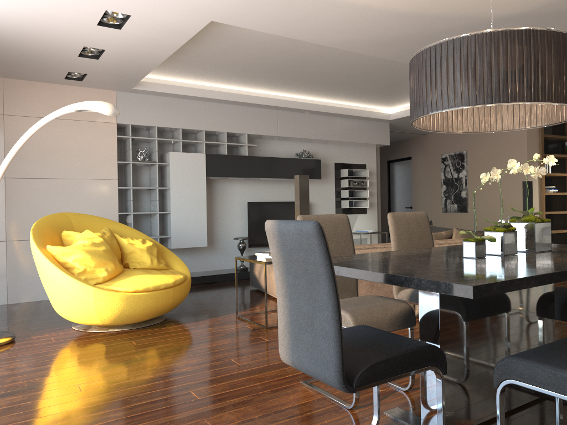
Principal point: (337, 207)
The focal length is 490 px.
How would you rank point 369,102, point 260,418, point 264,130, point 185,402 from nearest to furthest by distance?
1. point 260,418
2. point 185,402
3. point 264,130
4. point 369,102

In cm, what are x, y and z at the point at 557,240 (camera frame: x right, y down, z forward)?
(386, 58, 854)

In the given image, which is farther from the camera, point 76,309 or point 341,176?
point 341,176

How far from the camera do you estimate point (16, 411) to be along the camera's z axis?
8.08 ft

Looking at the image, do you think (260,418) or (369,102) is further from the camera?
(369,102)

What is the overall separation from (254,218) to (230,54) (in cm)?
280

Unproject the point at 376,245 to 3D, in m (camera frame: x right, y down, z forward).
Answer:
(0.34, 0.33, 4.20)

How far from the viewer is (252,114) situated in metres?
7.13

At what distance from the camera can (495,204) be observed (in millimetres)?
8512

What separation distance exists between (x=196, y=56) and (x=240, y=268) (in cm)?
305

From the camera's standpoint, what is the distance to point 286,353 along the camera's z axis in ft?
5.96

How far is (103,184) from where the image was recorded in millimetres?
5946

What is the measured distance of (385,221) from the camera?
38.5 feet

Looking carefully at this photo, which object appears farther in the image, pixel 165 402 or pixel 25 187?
pixel 25 187

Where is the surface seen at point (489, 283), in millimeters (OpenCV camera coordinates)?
(477, 238, 1523)

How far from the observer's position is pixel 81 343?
146 inches

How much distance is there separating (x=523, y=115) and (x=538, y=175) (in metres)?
0.29

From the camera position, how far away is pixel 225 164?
6.87 meters

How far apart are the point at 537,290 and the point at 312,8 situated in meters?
2.54

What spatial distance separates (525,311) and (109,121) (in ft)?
17.7

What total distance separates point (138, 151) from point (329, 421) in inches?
197

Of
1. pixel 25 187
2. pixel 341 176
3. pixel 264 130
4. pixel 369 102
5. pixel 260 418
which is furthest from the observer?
pixel 341 176

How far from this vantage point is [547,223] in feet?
8.19
